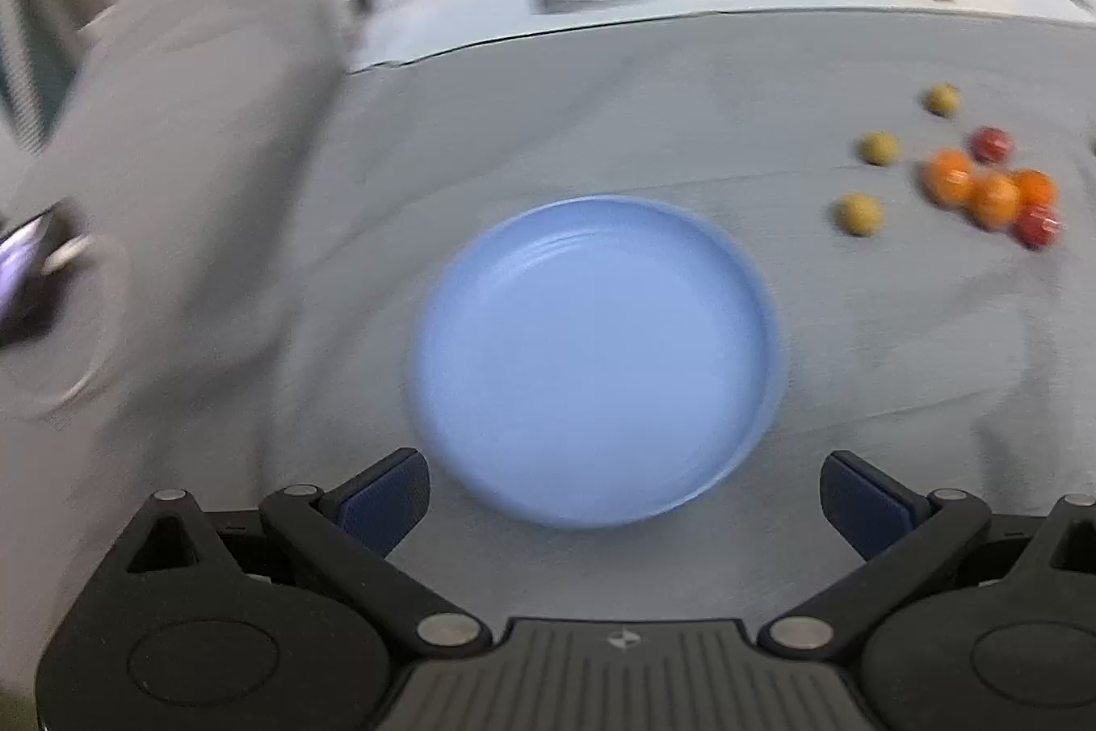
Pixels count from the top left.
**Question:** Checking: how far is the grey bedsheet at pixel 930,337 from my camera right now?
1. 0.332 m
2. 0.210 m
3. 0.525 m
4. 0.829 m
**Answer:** 1. 0.332 m

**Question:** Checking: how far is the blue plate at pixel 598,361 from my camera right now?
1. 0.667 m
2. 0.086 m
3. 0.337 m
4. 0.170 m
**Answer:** 3. 0.337 m

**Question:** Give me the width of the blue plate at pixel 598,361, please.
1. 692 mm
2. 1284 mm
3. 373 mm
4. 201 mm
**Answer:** 4. 201 mm

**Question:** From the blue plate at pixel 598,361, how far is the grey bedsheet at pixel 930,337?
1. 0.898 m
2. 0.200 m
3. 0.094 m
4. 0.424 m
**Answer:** 2. 0.200 m

